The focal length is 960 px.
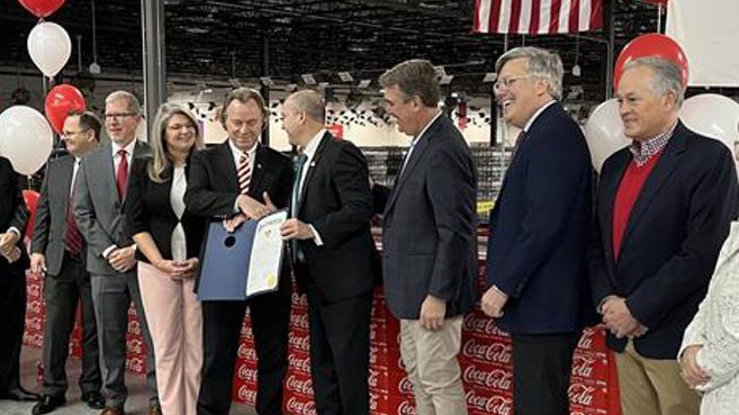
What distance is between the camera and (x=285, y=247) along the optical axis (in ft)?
13.5

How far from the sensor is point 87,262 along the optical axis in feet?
16.7

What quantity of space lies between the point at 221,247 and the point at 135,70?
95.3 feet

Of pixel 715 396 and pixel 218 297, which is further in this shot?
pixel 218 297

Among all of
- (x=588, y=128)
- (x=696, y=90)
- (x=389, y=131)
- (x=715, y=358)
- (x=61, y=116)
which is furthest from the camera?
(x=389, y=131)

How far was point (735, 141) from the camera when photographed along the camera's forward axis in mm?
3370

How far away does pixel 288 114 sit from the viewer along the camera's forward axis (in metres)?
3.97

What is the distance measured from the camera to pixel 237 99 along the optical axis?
4.22 metres

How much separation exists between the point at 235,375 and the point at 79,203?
4.39 feet

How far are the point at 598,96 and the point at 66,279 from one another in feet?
93.0

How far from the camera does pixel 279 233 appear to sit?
400 centimetres

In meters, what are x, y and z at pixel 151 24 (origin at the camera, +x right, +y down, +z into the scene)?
(-2.02, -1.69, 8.94)

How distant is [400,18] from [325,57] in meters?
8.55

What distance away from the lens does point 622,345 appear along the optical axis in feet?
9.80

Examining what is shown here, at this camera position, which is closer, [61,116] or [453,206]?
[453,206]

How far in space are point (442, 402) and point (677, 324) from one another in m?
1.27

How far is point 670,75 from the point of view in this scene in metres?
2.83

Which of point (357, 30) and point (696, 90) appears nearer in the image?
point (696, 90)

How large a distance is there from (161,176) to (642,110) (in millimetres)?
2390

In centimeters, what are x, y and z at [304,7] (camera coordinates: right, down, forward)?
(-160, -490, 2383)

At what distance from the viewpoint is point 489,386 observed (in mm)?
4260

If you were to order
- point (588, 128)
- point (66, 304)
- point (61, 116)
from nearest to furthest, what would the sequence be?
point (588, 128) → point (66, 304) → point (61, 116)

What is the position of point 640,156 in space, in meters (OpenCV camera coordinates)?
(0.82, -0.15, 2.93)
